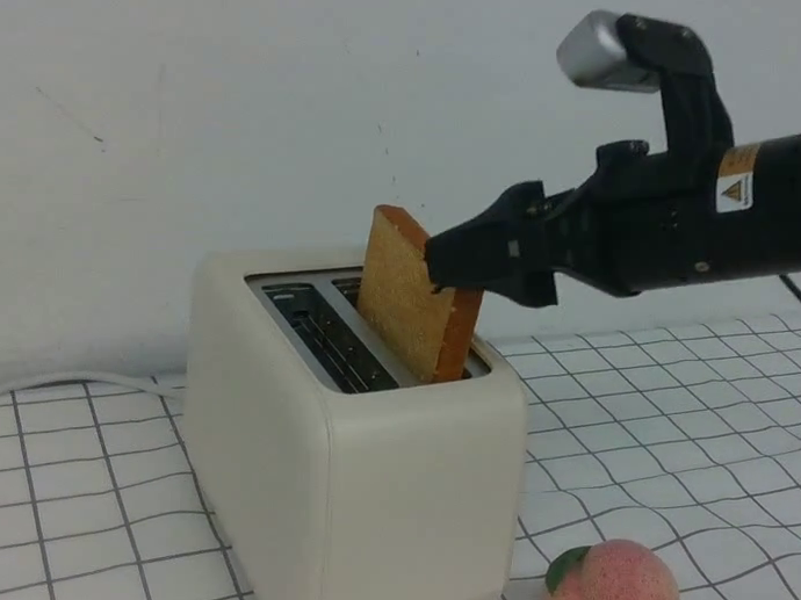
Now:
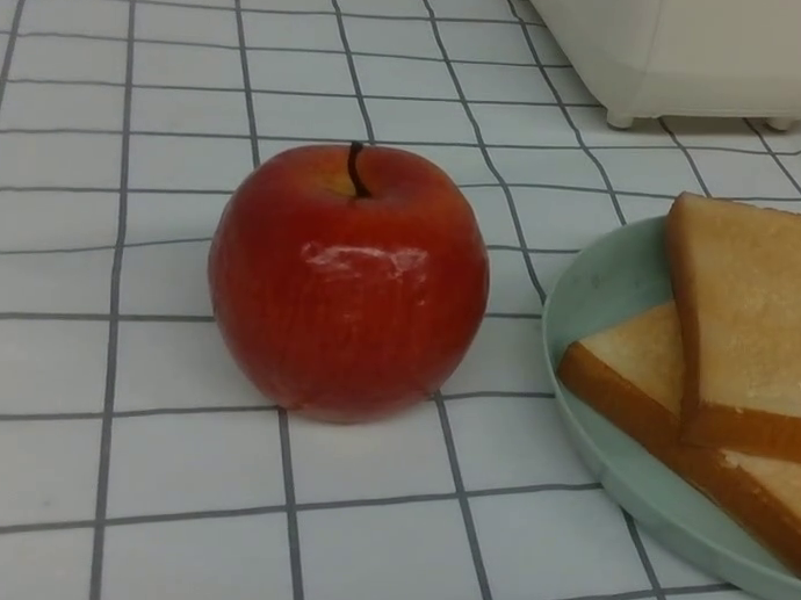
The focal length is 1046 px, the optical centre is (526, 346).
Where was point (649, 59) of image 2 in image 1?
out of view
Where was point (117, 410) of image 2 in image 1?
out of view
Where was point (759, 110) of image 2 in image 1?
out of view
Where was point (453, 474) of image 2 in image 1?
out of view
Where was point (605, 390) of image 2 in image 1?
out of view
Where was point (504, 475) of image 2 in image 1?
out of view
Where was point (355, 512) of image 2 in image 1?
out of view
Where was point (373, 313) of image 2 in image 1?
out of view
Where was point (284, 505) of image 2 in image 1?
out of view
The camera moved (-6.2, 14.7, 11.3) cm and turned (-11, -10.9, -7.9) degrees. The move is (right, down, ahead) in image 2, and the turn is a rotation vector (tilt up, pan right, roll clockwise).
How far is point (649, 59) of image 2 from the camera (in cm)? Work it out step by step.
In image 1: out of view, so can't triangulate
Depth: about 44.0 cm
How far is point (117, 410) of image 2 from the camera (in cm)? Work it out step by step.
In image 1: out of view, so can't triangulate
Depth: about 29.8 cm
